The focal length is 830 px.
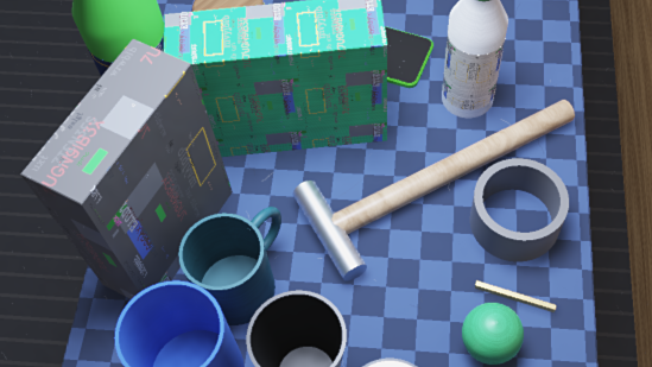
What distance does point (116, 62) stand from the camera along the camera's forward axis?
0.71m

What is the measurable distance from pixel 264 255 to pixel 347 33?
219mm

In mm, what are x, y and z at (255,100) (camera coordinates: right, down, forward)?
(-69, -81, 825)

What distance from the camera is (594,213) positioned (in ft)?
5.09

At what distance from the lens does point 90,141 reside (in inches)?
26.22

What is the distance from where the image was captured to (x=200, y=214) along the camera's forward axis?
2.732ft

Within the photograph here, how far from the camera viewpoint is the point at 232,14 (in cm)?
79.7

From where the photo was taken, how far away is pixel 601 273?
1488 millimetres

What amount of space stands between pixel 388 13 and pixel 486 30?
22.0 cm

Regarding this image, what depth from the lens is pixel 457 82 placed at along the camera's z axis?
2.849 ft

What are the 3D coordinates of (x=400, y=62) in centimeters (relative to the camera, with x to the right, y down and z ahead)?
(8.5, -13.7, 94.8)

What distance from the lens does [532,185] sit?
0.85 metres

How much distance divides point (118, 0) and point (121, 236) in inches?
8.15

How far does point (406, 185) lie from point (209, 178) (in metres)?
0.20
